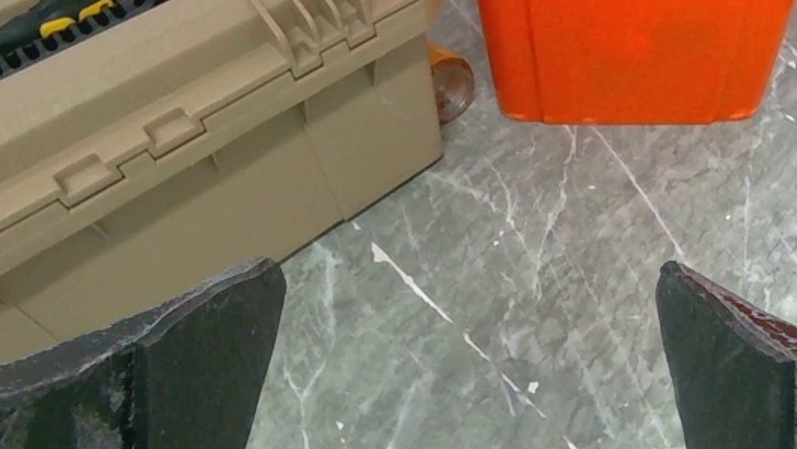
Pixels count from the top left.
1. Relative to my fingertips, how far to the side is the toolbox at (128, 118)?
193 millimetres left.
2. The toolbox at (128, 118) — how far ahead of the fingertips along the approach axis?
171 millimetres.
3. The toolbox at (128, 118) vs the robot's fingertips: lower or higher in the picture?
Higher.
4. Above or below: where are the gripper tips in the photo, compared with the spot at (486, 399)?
Above.
